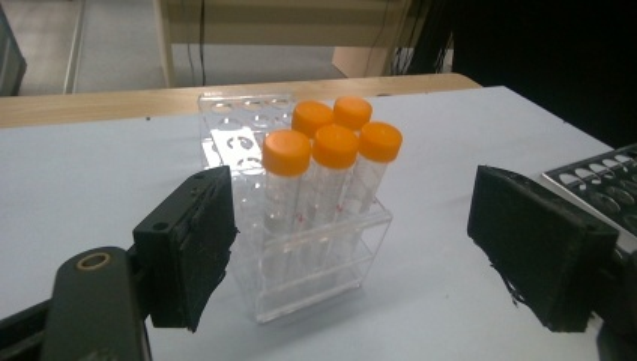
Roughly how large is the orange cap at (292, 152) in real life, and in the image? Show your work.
True size ≈ 1.9 cm
Endpoints: (263, 152), (310, 152)
Size in pixels = 310 - 263 = 47 px
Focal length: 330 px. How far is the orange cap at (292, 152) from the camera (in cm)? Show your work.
Distance from the camera = focal length × true size / size in pixels = 330 × 1.9 / 47 = 13.3 cm
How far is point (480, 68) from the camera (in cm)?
132.7
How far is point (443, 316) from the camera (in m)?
0.23
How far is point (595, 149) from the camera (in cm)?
46.3
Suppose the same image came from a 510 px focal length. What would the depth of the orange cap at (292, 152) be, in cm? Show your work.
Distance from the camera = focal length × true size / size in pixels = 510 × 1.9 / 47 = 20.6 cm
